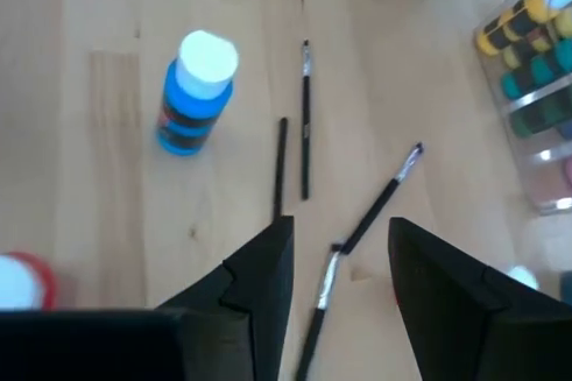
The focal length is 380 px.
Query: How much farther forward along the gripper's pointing direction is the blue white-capped bottle at column 202, row 70 than the fingertips? Answer in a sentence.
Result: Along the gripper's pointing direction, the blue white-capped bottle at column 202, row 70 lies ahead of the fingertips by 82 mm.
Query: What left-right and up-down translation of the end effector aligns it with the blue white-capped bottle at column 202, row 70, leaving depth alone? Answer in a sentence.
Result: In the wrist camera view, aligning the jaws with the blue white-capped bottle at column 202, row 70 takes a move of 60 mm left and 37 mm up.
